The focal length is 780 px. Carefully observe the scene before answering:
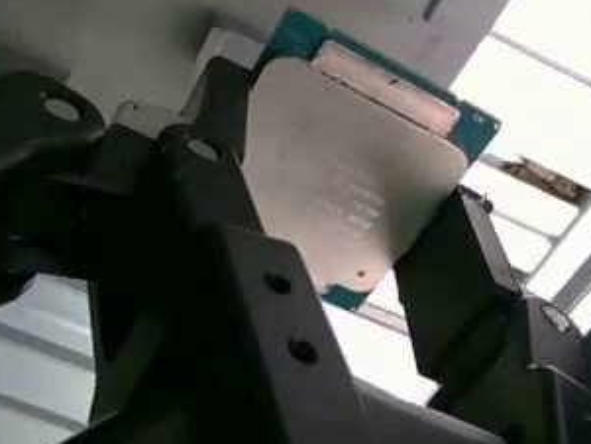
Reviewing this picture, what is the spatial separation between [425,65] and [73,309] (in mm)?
170

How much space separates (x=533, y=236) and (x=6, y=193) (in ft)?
0.735

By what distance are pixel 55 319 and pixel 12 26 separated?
0.415 feet

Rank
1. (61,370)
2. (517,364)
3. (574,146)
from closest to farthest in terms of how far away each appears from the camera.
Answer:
(517,364), (574,146), (61,370)

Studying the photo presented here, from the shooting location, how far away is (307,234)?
15.6 centimetres

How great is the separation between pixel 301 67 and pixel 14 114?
54 millimetres

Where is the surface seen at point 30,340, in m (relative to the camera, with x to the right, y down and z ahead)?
(-0.110, 0.049, 0.324)

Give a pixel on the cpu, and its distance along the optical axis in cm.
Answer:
(352, 183), 14.9 cm

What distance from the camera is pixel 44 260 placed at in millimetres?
105

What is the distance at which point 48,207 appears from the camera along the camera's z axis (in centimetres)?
10.2

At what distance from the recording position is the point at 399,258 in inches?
6.26

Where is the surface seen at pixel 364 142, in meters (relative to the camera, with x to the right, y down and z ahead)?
(0.013, -0.015, 0.144)

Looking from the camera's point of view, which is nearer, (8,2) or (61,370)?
(8,2)

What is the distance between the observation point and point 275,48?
13.7 centimetres

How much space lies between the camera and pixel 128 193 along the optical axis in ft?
0.351

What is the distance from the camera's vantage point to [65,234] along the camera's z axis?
105mm

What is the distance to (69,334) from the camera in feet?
1.053

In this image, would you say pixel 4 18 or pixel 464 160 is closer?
pixel 464 160
